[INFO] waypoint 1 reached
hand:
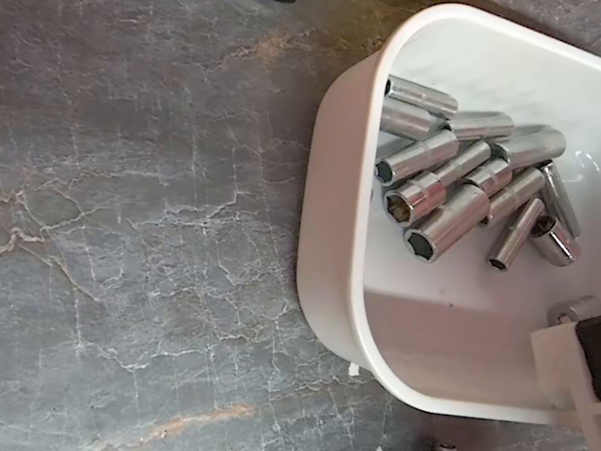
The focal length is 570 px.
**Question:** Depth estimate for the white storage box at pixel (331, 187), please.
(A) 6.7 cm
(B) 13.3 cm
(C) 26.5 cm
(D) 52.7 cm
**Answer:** (C) 26.5 cm

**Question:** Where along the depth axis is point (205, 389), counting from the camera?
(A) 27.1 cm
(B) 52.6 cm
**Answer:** (A) 27.1 cm

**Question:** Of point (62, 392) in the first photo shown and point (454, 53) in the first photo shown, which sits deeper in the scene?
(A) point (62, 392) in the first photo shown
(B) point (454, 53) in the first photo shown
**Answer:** (B) point (454, 53) in the first photo shown

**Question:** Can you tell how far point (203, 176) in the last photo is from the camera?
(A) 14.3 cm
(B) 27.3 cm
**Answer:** (B) 27.3 cm

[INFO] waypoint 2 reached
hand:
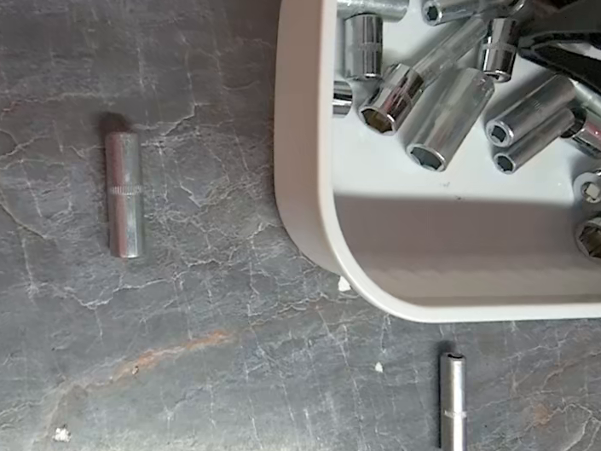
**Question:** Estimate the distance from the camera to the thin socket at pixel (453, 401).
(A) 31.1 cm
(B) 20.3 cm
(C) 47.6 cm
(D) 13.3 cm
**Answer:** (A) 31.1 cm

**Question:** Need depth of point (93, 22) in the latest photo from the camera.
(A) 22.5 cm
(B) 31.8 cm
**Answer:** (A) 22.5 cm

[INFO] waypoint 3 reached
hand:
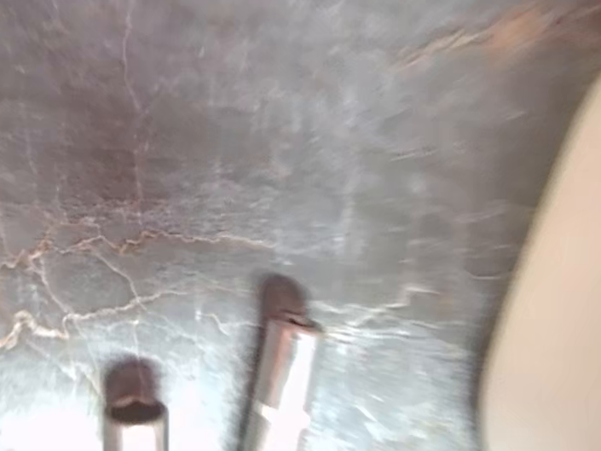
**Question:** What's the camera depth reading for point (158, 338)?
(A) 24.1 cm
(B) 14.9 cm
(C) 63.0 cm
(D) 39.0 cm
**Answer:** (B) 14.9 cm

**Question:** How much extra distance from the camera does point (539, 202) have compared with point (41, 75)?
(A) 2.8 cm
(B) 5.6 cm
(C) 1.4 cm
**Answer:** (B) 5.6 cm

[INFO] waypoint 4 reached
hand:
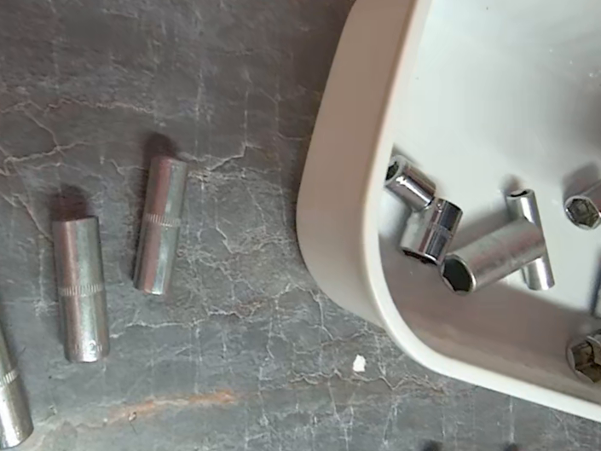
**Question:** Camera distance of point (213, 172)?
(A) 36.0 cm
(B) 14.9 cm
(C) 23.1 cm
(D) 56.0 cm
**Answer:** (C) 23.1 cm

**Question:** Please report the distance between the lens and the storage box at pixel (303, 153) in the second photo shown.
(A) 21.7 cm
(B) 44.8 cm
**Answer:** (A) 21.7 cm

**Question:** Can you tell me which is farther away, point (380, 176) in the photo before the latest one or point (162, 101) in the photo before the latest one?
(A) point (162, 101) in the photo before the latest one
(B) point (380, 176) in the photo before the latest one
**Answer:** (B) point (380, 176) in the photo before the latest one

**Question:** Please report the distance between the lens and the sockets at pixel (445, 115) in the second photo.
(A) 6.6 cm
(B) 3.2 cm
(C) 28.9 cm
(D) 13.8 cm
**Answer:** (C) 28.9 cm

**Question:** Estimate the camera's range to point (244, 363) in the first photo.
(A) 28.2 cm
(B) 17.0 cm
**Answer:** (A) 28.2 cm

